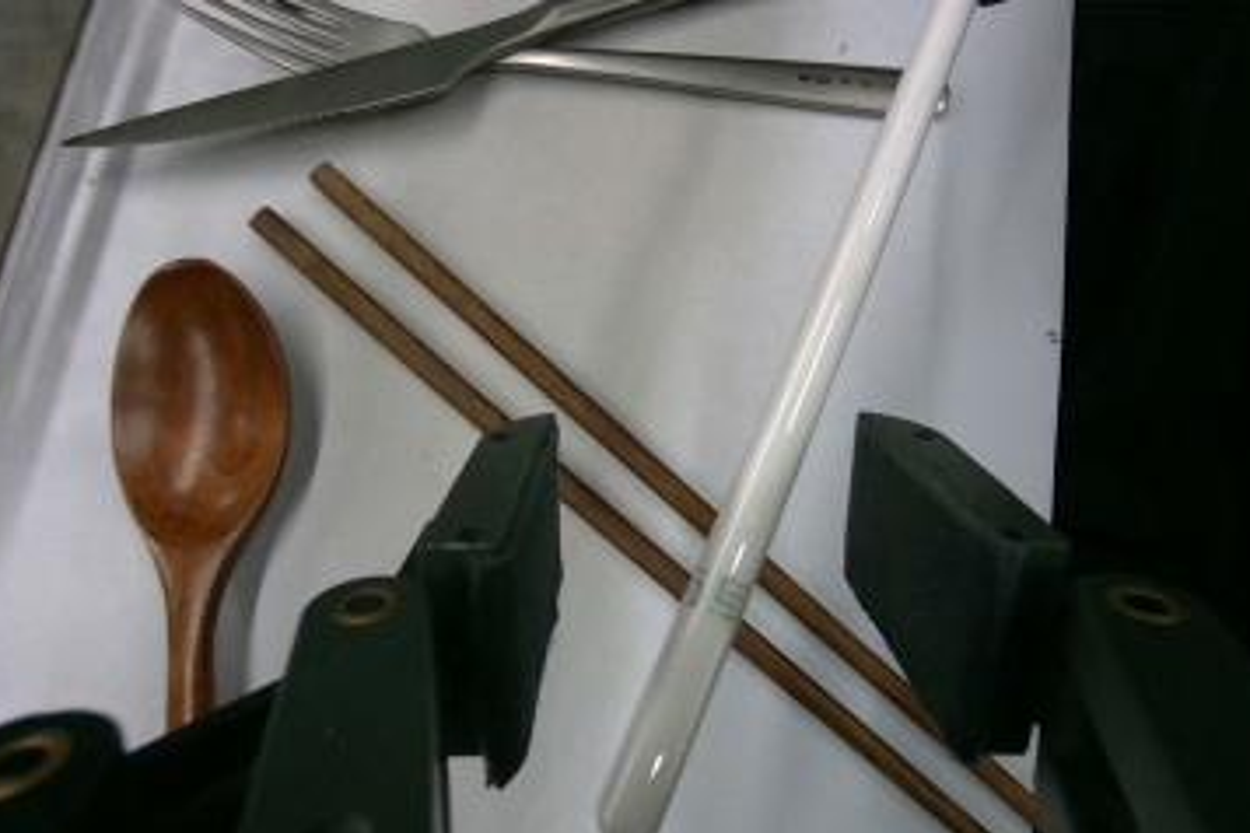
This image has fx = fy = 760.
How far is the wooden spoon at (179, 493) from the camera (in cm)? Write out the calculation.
True span ~ 3.3 cm
Endpoints: (124, 493), (271, 493)
Span in the image = 271 - 124 = 147 px
Distance from the camera = focal length * true span / span in the image = 760 * 3.3 / 147 = 17.1 cm
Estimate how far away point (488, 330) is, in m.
0.180
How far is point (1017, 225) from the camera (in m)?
0.184
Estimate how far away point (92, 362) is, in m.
0.188
